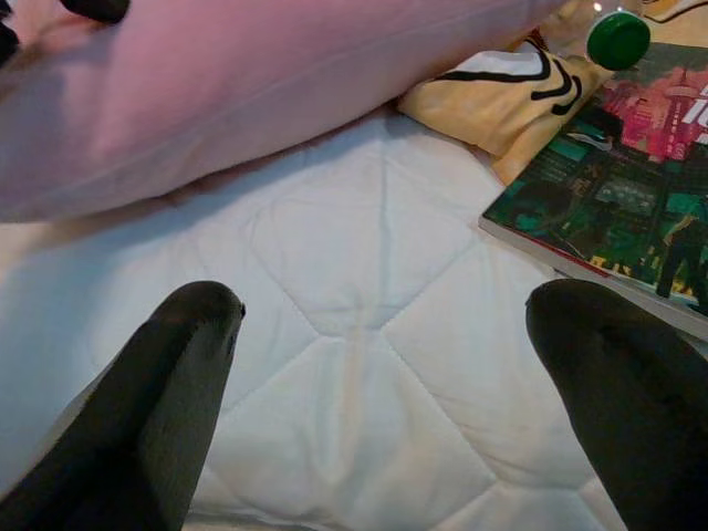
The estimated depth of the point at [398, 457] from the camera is 223 millimetres.
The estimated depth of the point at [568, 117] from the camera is 293 millimetres.
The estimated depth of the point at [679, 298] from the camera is 209 millimetres.
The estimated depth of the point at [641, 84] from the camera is 301 millimetres.
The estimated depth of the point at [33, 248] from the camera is 301 millimetres.
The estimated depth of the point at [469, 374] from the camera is 227 millimetres.
